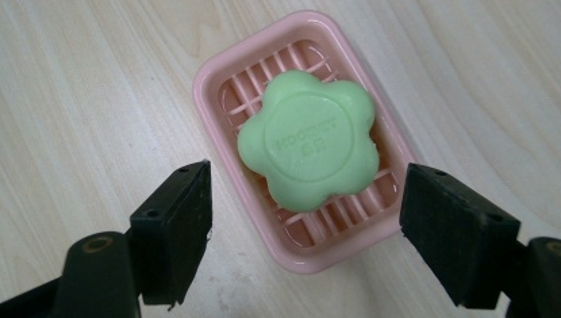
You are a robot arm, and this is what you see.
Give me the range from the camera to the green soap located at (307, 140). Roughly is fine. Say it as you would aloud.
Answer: One hundred twenty-five millimetres
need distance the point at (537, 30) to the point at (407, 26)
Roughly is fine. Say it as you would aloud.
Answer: Seventy-one millimetres
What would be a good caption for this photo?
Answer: A gripper poised over a flower-shaped soap in a pink dish.
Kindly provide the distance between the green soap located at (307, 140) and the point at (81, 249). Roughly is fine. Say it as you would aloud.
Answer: Eighty-eight millimetres
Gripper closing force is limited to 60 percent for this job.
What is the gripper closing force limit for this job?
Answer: 60 percent
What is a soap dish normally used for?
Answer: It holds a bar of soap and lets water drain away from it.
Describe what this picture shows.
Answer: A green flower-shaped bar of soap sits in a pink slatted dish on a light wood-grain surface, with black gripper fingers on either side.
